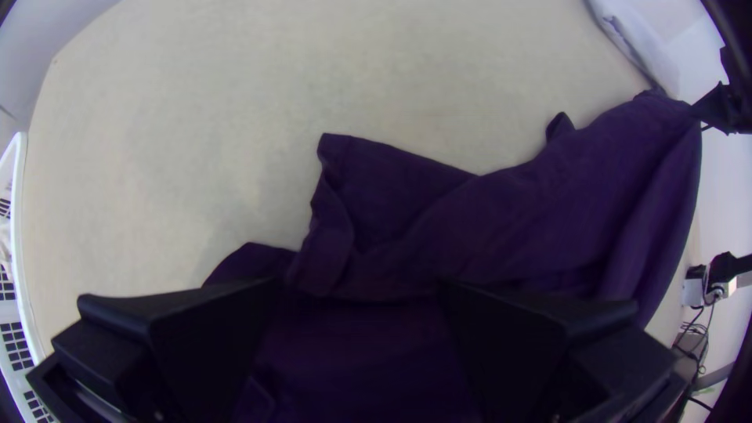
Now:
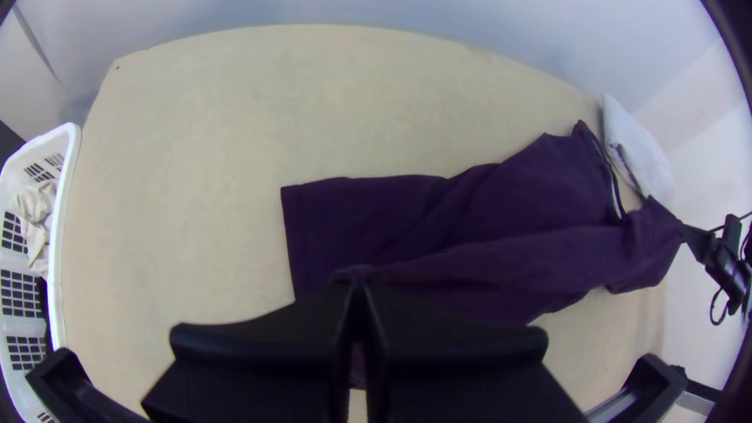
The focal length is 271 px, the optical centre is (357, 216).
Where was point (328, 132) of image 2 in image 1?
[282, 11]
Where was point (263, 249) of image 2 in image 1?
[217, 158]
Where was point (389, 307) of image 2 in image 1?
on the gripper
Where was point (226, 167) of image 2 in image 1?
[163, 83]
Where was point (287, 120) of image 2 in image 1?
[230, 15]
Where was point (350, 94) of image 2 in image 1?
out of view
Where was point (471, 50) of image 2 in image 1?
out of view
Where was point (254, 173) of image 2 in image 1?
[196, 75]
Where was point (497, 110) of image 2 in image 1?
out of view
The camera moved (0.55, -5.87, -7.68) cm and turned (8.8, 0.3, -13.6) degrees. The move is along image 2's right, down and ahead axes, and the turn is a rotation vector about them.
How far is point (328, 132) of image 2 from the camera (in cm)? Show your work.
In image 1: (282, 11)
Lens distortion: too large to triangulate
Depth by eye ≈ 26.0 cm
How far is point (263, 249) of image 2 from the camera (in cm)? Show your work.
In image 1: (217, 158)
Lens distortion: too large to triangulate
Depth by eye ≈ 22.1 cm
